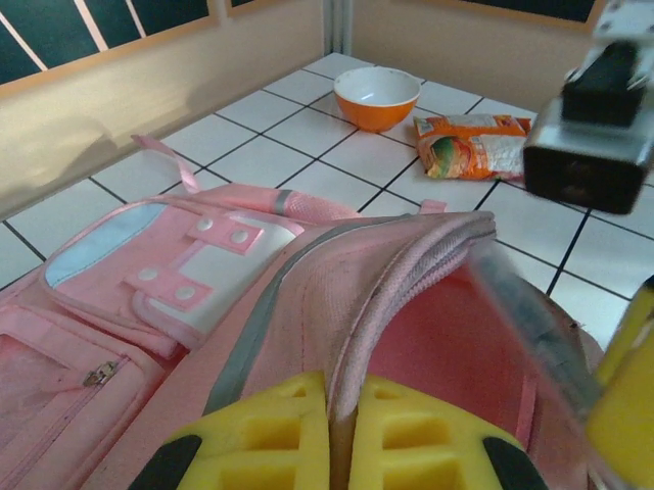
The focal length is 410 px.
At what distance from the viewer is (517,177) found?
46.7 cm

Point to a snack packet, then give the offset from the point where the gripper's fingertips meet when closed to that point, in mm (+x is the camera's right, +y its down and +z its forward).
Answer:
(469,145), offset (169, -154, 382)

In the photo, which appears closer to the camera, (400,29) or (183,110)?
(183,110)

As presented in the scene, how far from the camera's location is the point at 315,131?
1.849 feet

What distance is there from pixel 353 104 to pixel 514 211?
0.764 feet

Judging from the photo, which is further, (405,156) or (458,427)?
(405,156)

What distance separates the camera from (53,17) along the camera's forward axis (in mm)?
429

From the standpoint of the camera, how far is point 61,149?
0.486m

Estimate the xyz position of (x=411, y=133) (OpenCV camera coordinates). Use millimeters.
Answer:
(119, -157, 557)

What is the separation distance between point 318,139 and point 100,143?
11.19 inches

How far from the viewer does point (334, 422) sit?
0.072 meters

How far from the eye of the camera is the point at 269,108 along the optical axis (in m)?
0.610

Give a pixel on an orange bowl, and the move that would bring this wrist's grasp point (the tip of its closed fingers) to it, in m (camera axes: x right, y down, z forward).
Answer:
[373, 111], offset (0.059, -0.204, 0.412)

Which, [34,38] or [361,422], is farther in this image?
[34,38]

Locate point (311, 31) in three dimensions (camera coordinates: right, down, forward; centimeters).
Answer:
(-2.6, -40.2, 74.7)

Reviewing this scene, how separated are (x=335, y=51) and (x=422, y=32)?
182 mm

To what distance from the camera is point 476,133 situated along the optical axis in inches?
19.31

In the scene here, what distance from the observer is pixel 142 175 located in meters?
0.495

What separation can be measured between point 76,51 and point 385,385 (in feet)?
1.775
